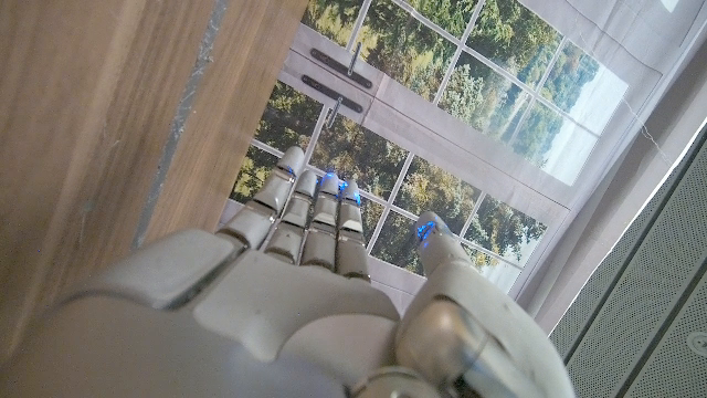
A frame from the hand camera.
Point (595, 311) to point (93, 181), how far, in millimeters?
About 1637 millimeters apart.

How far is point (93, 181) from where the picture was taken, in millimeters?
Its depth is about 154 millimeters.

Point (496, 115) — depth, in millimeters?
Depth: 523 millimeters.

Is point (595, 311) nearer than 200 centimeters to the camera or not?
yes

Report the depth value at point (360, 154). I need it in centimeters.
Somewhere near 50.0 centimeters.

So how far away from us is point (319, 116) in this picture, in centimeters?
Looks like 47.2 centimeters.

